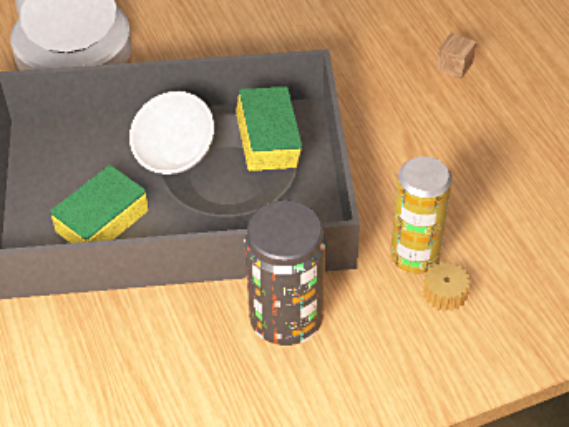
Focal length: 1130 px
Q: How far is the bowl at pixel 171,133 from me, looking through this camera (metres)? Just the number.
A: 1.27
Q: does the sponge at pixel 267,128 exceed 2 meters in distance from the camera
Return a boolean.
A: False
Q: Camera-to-can at pixel 420,213 range (metres)? Just the number.
A: 1.11
Q: What depth would a depth sensor at the camera report for the gear at pixel 447,286 (metres)? Just the number.
A: 1.15
Q: Now find how far pixel 294,230 is from the bowl at pixel 171,133. Report lengths in metres. Just the number.
A: 0.28
Q: depth from camera for pixel 130,250
Report lengths in metres. Just the number.
A: 1.13
Q: For pixel 294,230 and pixel 480,185, whose distance to the camera is larger?
A: pixel 480,185
